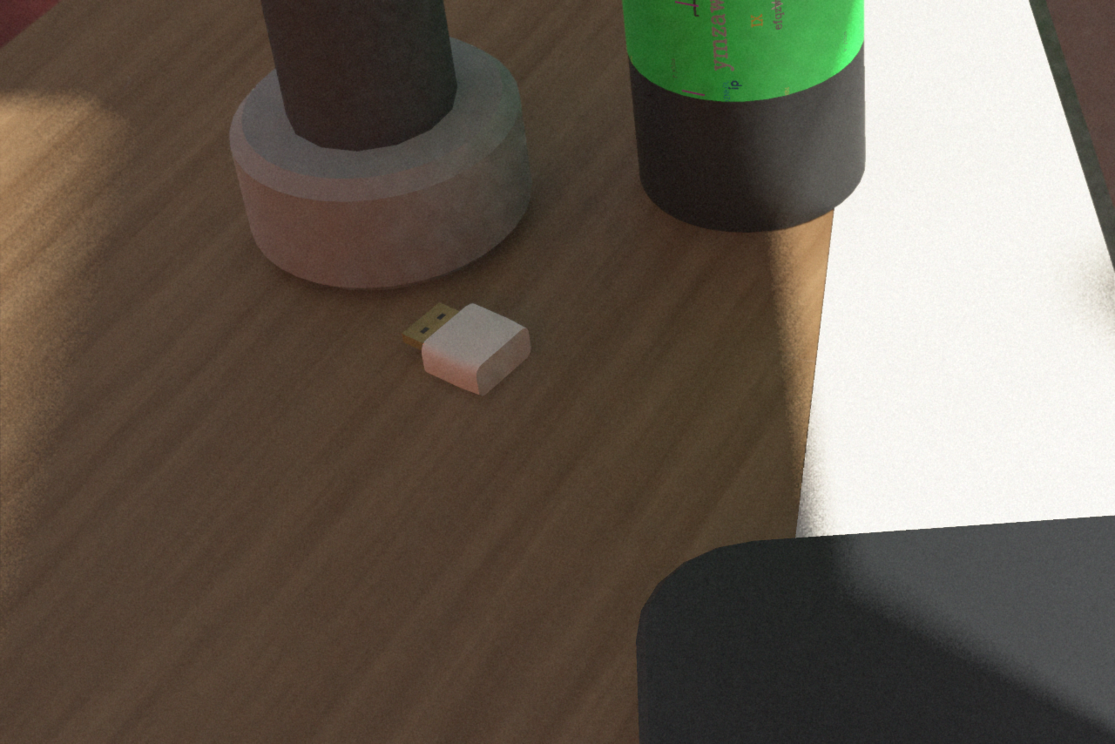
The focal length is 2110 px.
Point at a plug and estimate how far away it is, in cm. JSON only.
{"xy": [469, 346], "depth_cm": 50.2}
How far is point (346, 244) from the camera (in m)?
0.525
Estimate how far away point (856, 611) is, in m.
0.425
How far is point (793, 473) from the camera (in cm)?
47.2
